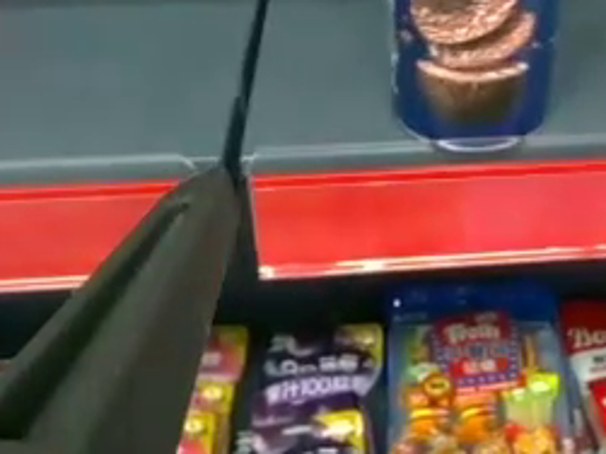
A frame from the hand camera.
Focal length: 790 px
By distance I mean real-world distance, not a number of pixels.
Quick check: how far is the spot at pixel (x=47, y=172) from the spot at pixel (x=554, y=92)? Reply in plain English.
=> About 20.2 cm apart.
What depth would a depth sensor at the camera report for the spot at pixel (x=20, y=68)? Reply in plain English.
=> Roughly 39.4 cm.
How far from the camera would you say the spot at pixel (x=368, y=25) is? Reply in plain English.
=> Roughly 39.2 cm from the viewpoint.
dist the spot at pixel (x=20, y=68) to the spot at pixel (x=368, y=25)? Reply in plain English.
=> I'd say 15.7 cm.
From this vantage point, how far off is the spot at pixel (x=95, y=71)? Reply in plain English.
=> It's roughly 38.5 cm from the lens.
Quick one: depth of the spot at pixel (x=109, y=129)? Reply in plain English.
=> It's 34.6 cm away.
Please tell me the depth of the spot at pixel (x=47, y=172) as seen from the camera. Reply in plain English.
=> About 33.0 cm from the camera.
